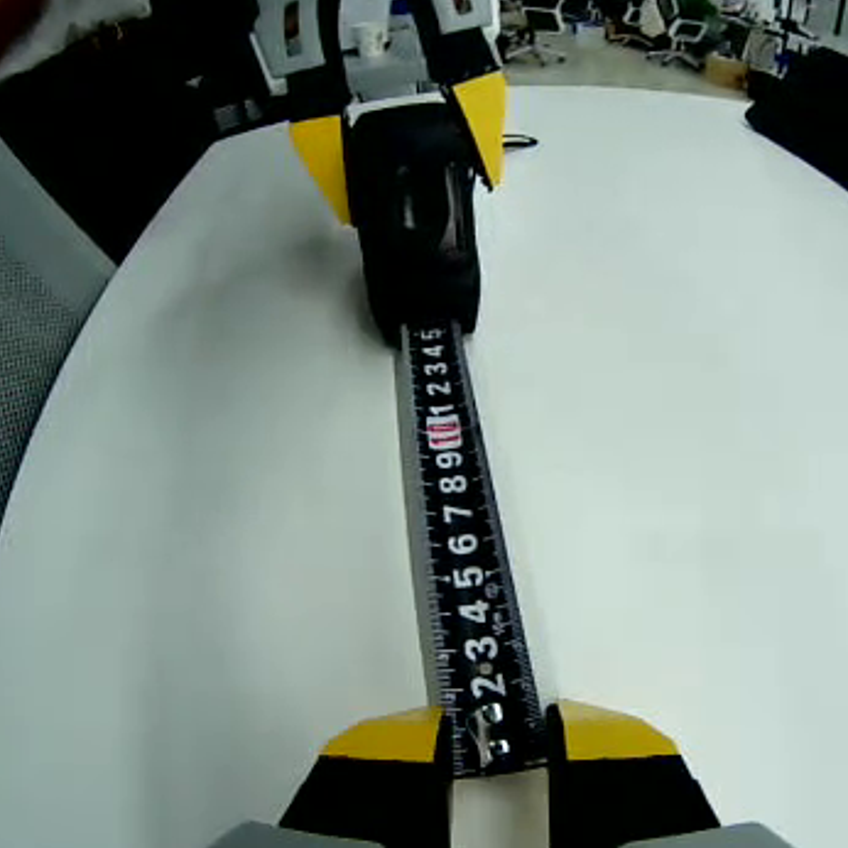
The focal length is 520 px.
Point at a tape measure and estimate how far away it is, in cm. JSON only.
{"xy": [484, 685], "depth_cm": 12.0}
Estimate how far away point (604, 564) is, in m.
0.150
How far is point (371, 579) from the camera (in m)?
0.149
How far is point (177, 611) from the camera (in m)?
0.143
